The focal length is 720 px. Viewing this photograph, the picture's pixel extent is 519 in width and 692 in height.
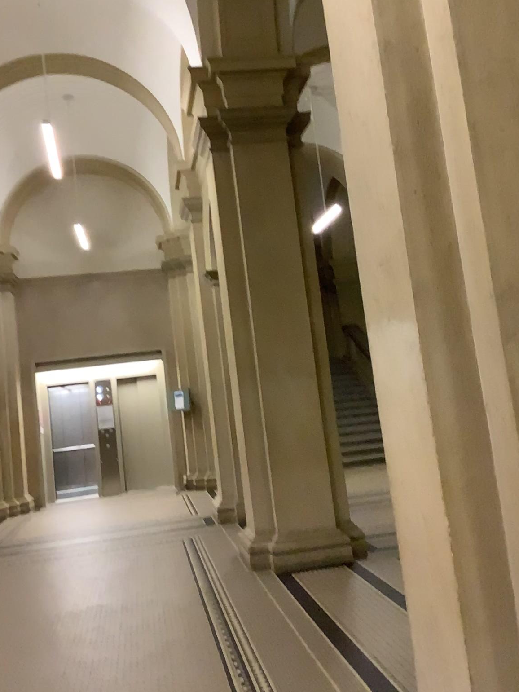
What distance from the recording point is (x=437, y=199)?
243 centimetres

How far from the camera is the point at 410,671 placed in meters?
3.47

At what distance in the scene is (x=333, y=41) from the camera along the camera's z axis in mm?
2761

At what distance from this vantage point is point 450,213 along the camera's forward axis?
2415 mm

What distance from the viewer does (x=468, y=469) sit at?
7.69 ft

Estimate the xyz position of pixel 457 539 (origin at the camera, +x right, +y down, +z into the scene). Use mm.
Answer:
(637, 621, 2356)

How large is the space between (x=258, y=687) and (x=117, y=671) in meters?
0.92

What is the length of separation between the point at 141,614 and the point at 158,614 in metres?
0.13

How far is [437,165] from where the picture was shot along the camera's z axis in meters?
2.44

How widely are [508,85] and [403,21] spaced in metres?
0.45

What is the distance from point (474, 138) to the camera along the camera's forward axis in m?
2.29

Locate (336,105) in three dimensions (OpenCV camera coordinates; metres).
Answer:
(0.31, -0.96, 2.81)

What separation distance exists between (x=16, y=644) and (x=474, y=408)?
3.73 meters

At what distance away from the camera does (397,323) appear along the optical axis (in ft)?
8.24

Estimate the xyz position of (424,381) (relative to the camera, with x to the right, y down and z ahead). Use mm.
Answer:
(560, 119, 2459)

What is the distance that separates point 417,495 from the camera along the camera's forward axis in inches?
102
